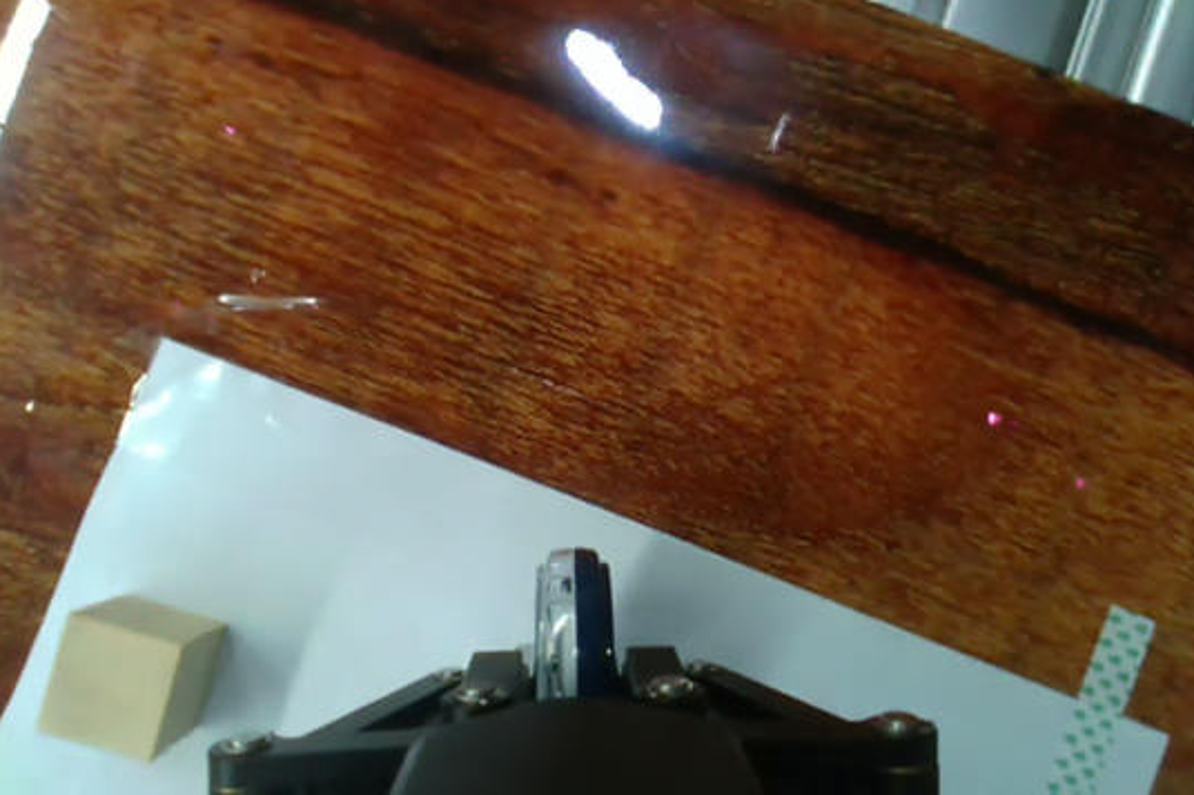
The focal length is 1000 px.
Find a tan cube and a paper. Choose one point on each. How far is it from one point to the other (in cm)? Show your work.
Tan cube: pixel (128, 691), depth ≈ 24.7 cm
Paper: pixel (286, 517), depth ≈ 27.9 cm
Difference in the image plane ≈ 4.8 cm
Depth difference = 27.9 - 24.7 = 3.2 cm
Distance = sqrt(difference in the image plane^2 + depth difference^2) = sqrt(4.8^2 + 3.2^2) = 5.8 cm
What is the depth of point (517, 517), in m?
0.279
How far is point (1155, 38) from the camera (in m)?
0.288
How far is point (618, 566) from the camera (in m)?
0.279
